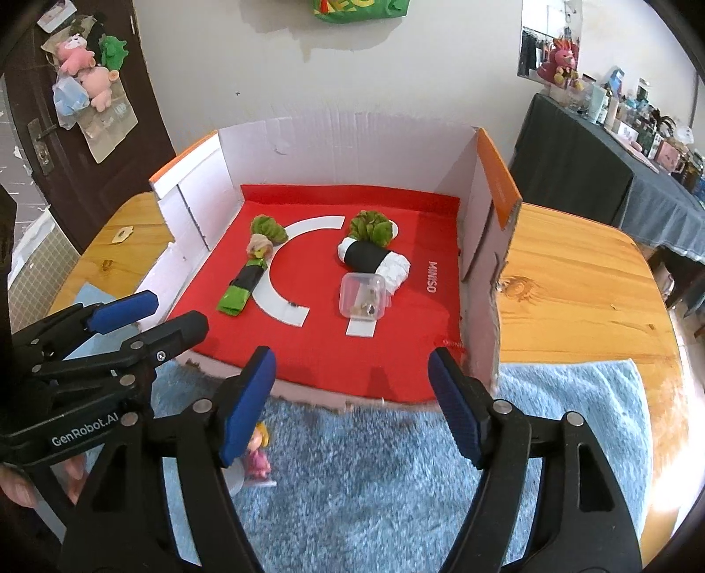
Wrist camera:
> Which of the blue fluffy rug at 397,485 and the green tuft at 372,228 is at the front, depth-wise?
The blue fluffy rug
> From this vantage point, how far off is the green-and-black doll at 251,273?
9.1 in
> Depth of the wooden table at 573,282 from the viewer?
8.6 in
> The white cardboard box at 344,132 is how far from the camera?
9.2 in
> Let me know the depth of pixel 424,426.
6.1 in
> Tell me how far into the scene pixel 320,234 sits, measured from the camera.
10.7 in
